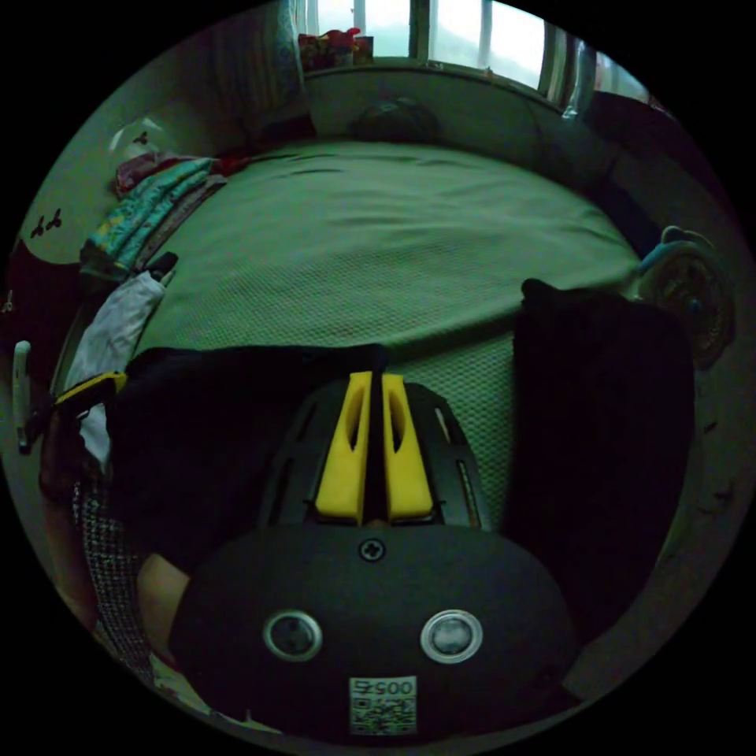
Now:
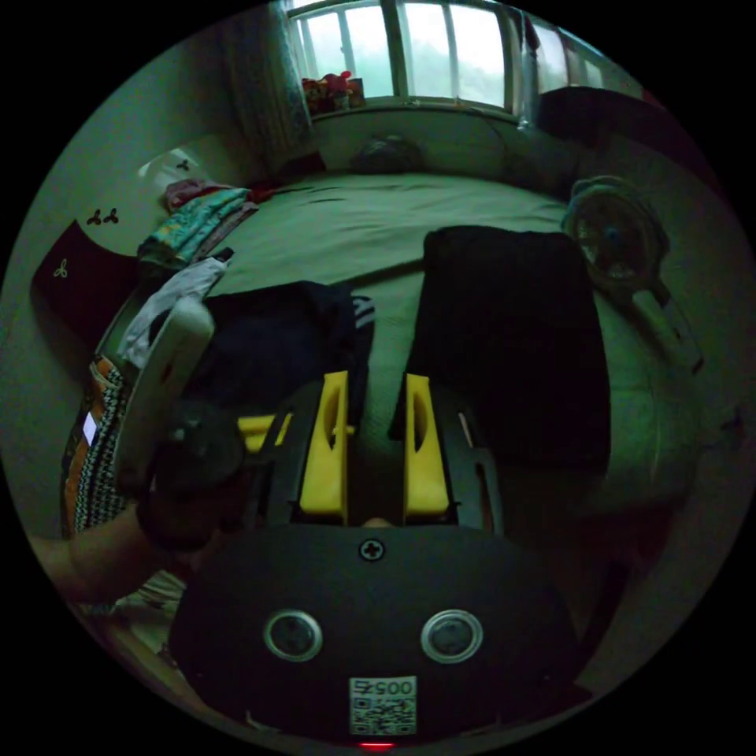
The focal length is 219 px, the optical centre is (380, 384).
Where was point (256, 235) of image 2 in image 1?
[214, 225]
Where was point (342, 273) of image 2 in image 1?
[351, 325]
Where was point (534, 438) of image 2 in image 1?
out of view
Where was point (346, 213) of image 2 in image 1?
[346, 194]
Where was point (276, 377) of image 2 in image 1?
hidden
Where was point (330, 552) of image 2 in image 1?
on the gripper
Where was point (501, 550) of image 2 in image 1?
on the gripper
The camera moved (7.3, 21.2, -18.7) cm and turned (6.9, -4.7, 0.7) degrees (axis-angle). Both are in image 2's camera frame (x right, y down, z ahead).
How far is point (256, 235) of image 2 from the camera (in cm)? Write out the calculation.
In image 1: (214, 225)
Lens distortion: too large to triangulate
Depth ≈ 66.3 cm
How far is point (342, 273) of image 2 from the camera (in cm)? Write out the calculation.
In image 1: (351, 325)
Lens distortion: too large to triangulate
Depth ≈ 46.3 cm
